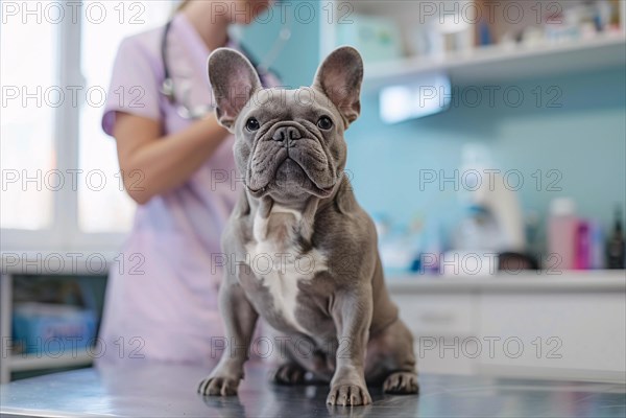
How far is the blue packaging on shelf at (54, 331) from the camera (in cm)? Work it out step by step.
Edges: (11, 328), (96, 328)
Actual size: about 25.2 cm
Apparent size = 96 - 11 = 85 px
Focal length: about 760 px
Distance from the camera = focal length * actual size / apparent size = 760 * 25.2 / 85 = 225.3 cm
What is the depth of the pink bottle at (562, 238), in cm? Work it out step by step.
Edges: (565, 196), (558, 270)
Actual size: about 22.0 cm
Apparent size = sqrt((565 - 558)^2 + (270 - 196)^2) = 74 px
Distance from the camera = focal length * actual size / apparent size = 760 * 22.0 / 74 = 225.9 cm
